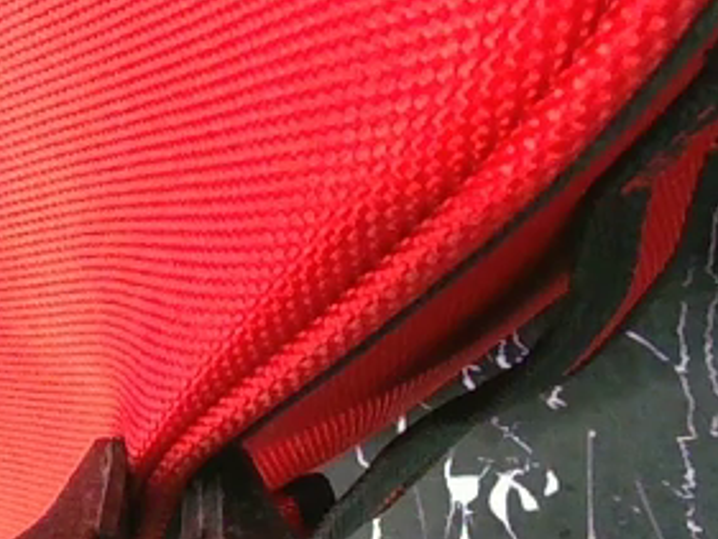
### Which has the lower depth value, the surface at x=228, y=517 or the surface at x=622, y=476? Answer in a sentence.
The surface at x=228, y=517 and the surface at x=622, y=476 differ in depth, and the closer of them is the surface at x=228, y=517.

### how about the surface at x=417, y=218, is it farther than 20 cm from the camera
No

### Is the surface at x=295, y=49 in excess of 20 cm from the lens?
No

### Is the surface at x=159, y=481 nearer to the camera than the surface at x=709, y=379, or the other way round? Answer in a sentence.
Of the surface at x=709, y=379 and the surface at x=159, y=481, the shallower in depth is the surface at x=159, y=481.

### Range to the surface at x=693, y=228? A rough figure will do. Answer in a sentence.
The surface at x=693, y=228 lies at roughly 17 cm from the camera.

